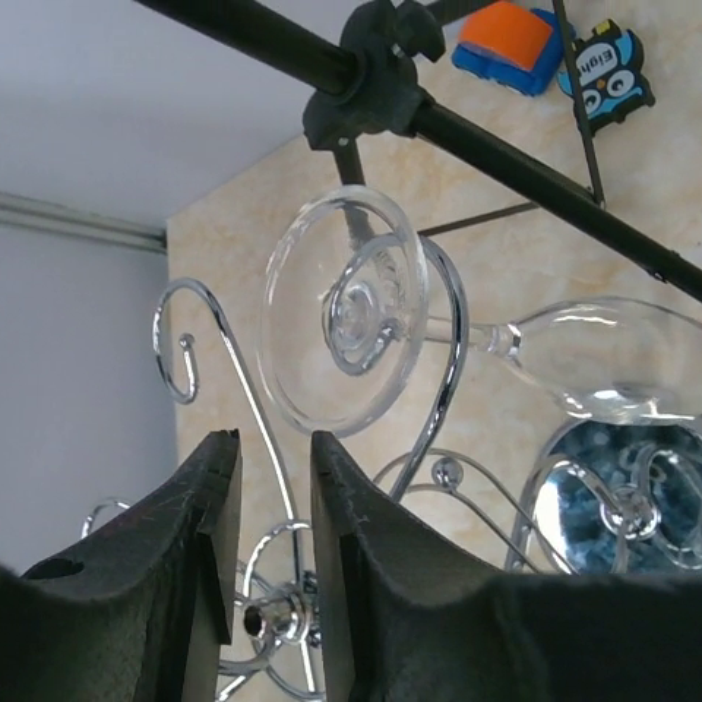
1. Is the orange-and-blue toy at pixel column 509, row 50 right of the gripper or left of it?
Right, as far as I can tell.
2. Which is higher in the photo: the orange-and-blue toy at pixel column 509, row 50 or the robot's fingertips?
The orange-and-blue toy at pixel column 509, row 50 is higher in the photo.
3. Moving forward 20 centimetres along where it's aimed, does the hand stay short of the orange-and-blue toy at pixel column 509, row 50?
yes
